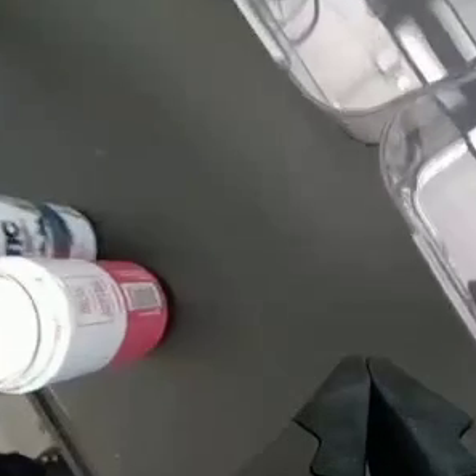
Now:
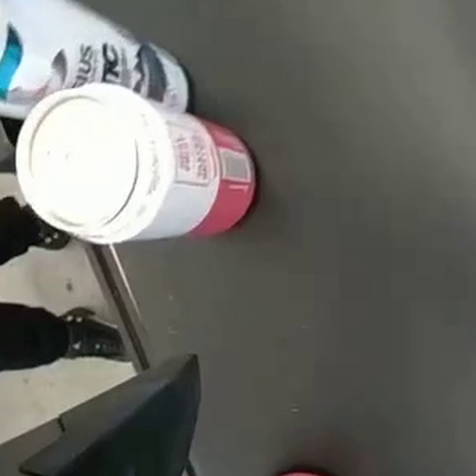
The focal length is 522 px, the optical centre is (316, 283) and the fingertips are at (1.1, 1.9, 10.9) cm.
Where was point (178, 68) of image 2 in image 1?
[82, 219]
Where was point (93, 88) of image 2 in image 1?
out of view
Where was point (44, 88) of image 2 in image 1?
out of view
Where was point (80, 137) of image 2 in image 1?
out of view
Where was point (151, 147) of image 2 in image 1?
[49, 303]
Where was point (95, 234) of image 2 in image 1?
[13, 387]
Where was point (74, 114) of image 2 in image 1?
out of view
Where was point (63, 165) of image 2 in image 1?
out of view
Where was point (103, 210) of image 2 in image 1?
[17, 365]
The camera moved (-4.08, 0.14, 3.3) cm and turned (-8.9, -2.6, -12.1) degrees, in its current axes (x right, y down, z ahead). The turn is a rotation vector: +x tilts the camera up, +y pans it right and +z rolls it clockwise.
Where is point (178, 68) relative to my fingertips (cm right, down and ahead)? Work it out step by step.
Match in image 1: (82, 219)
Lens distortion: small
Without the rotation = (82, 219) rotated by (8.9, 2.6, 12.1) degrees = (129, 90)
Parallax in x = 129 − 178 = -49 px
Pixels from centre = 129 − 316 = -187 px
Depth = (focal length × move right − pixels from centre × move ahead) / parallax = (522 × (-4.08) − (-187) × 3.3) / (-49) = (-2129.76 − (-617.1)) / (-49) = -1512.66 / (-49) = 30.9 cm
Right of the camera = (x − centre x) × depth / focal length = (178 − 316) × 30.9 / 522 = -8.2 cm
Down from the camera = (y − centre y) × depth / focal length = (68 − 283) × 30.9 / 522 = -12.7 cm
From the fingertips = (right, down, depth) − fingertips = (-8.2, -12.7, 30.9) − (1.1, 1.9, 10.9) = (-9.3, -14.6, 20.0) cm
Would the fingertips close on that exact spot? no
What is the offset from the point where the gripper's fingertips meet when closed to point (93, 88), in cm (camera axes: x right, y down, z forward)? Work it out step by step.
Match in image 1: out of view, so can't triangulate
Depth ≈ 20.4 cm
Right of the camera = (x − centre x) × depth / focal length = (93 − 316) × 20.4 / 522 = -8.7 cm
Down from the camera = (y − centre y) × depth / focal length = (88 − 283) × 20.4 / 522 = -7.6 cm
From the fingertips = (right, down, depth) − fingertips = (-8.7, -7.6, 20.4) − (1.1, 1.9, 10.9) = (-9.8, -9.5, 9.5) cm
Would the fingertips close on that exact spot? no
